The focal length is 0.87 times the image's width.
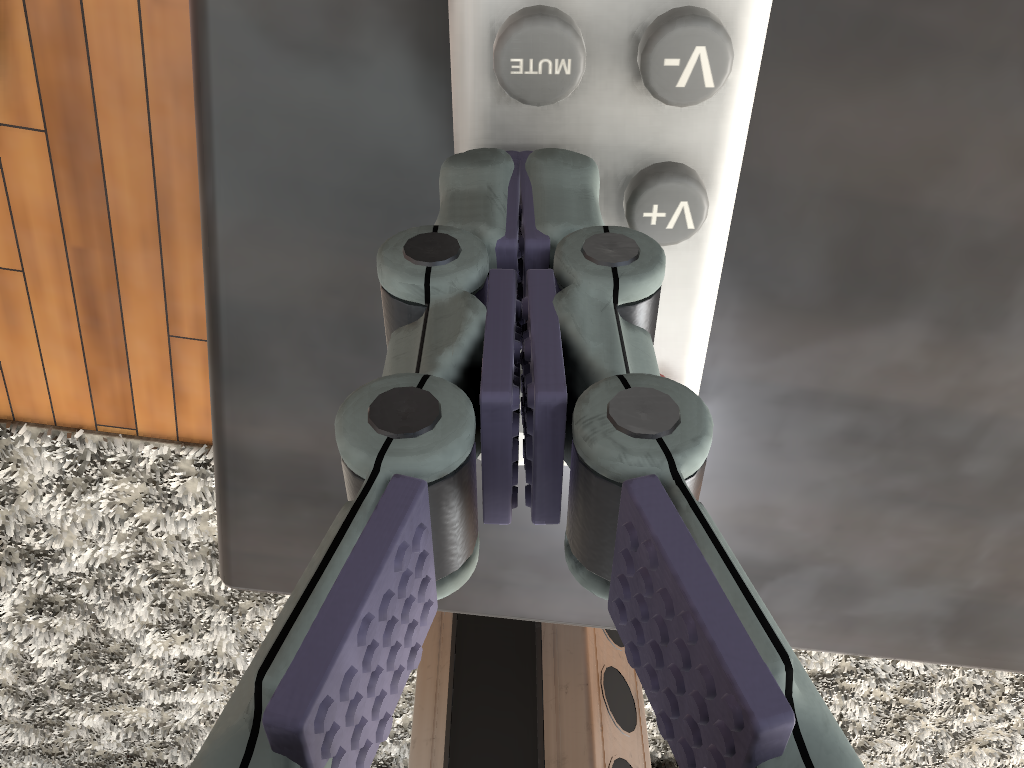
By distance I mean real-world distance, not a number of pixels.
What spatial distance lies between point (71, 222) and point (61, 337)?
18.7cm

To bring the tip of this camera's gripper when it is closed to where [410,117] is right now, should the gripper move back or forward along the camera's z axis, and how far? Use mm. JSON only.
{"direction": "forward", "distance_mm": 26}

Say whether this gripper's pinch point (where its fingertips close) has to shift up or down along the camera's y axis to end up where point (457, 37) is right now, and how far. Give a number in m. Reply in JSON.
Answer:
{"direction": "up", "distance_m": 0.035}

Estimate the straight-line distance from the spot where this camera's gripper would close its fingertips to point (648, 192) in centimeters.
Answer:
2.6

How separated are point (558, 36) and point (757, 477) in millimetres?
134

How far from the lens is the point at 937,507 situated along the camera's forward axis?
235 millimetres

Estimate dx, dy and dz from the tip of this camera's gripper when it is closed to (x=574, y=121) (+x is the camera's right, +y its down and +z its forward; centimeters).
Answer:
(0.9, -2.4, 0.6)

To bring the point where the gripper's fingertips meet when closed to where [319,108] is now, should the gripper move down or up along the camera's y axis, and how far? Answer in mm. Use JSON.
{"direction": "up", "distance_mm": 32}

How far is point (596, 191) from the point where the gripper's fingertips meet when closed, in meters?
0.016

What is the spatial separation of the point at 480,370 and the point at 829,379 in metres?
0.121

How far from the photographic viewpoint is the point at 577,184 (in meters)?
0.135

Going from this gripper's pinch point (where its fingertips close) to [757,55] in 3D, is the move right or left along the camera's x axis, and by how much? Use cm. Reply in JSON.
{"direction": "right", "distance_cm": 3.7}

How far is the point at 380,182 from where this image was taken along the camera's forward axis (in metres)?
0.174

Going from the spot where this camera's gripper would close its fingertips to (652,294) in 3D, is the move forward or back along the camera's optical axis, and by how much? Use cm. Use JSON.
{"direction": "back", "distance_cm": 2.0}

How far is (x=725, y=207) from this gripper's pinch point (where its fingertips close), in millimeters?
42

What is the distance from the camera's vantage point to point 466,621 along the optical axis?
911 mm

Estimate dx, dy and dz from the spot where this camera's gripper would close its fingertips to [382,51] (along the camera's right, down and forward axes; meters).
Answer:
(-0.024, -0.040, 0.018)

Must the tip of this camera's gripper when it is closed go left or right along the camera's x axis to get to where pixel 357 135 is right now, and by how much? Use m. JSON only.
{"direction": "left", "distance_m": 0.030}

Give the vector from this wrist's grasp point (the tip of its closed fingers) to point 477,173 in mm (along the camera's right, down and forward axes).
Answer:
(-6, -13, -3)

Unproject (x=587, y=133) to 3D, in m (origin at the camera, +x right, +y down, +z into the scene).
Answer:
(0.012, -0.041, 0.146)
